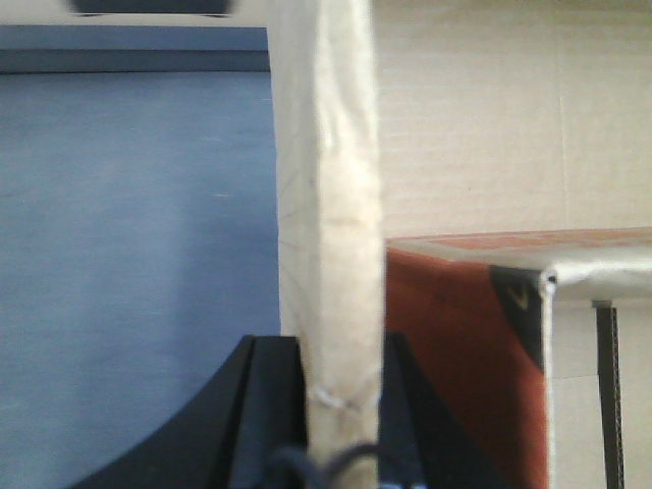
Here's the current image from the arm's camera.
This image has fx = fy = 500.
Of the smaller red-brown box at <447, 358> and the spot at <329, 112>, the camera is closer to the spot at <329, 112>.
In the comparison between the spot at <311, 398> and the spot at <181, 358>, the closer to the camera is the spot at <311, 398>.
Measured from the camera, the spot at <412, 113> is 27.1 cm away.
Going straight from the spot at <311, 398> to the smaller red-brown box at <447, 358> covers 6.7 cm.
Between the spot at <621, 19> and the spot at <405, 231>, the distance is 17.8 cm.
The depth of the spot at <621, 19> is 29.2 cm.
